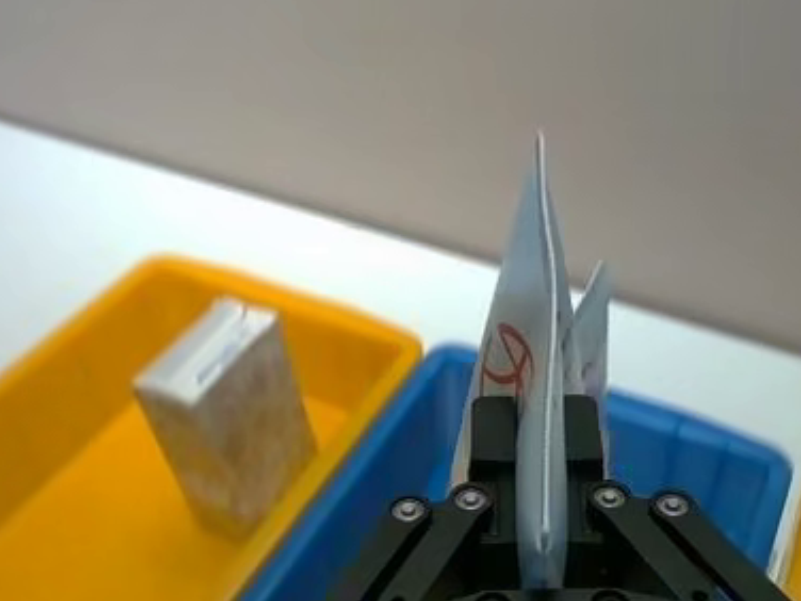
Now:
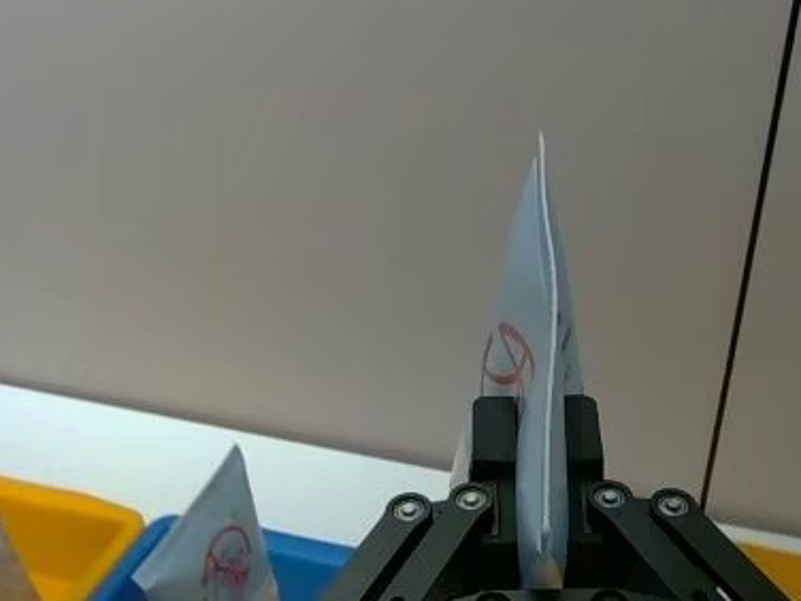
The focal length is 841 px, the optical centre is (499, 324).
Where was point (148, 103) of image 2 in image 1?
out of view
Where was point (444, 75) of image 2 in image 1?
out of view
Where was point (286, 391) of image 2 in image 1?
[558, 222]
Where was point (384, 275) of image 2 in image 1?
[721, 86]
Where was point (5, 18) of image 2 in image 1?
out of view
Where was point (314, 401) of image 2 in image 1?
[589, 238]
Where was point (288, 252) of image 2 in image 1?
[602, 50]
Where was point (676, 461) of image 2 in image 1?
out of view
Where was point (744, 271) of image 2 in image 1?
out of view
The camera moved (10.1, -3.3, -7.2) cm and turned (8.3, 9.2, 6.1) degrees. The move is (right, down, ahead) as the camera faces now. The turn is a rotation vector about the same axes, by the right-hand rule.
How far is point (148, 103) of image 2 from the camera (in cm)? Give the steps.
Same point in image 1: out of view, so can't triangulate
Estimated depth ≈ 47.9 cm
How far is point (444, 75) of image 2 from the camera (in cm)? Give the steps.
Same point in image 1: out of view, so can't triangulate
Estimated depth ≈ 41.8 cm
